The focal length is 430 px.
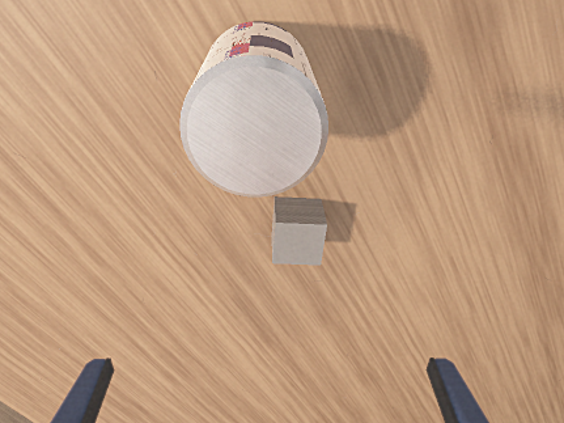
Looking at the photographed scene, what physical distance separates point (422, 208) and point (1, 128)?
338 mm

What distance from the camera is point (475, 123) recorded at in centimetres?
32.8

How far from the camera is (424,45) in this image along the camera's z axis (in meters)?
0.296

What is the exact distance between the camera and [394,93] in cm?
31.3

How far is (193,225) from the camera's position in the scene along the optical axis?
1.206ft

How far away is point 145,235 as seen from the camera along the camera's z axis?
1.217ft

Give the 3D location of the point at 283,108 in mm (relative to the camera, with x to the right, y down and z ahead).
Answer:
(1, -49, 203)

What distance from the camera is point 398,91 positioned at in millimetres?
312

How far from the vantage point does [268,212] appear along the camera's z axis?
1.191 feet

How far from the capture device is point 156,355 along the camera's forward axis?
0.453 meters

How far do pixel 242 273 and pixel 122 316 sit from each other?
133 mm

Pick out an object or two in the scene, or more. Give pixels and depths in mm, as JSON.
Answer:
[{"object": "can", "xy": [254, 113], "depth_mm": 204}, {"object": "block", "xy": [299, 231], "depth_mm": 326}]

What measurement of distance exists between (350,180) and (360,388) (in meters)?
0.275

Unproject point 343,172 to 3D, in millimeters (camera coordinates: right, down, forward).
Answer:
(50, -32, 345)
